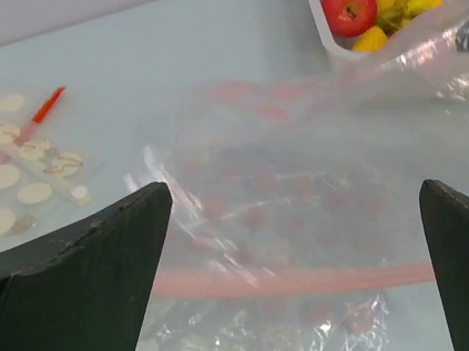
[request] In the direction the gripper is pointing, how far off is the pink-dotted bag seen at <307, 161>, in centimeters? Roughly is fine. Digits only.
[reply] 20
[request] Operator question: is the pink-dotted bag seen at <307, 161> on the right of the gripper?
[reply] yes
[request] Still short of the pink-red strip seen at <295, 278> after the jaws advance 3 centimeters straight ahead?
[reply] yes
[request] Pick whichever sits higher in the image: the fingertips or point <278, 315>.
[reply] the fingertips
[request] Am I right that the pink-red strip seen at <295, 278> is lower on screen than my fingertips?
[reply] yes
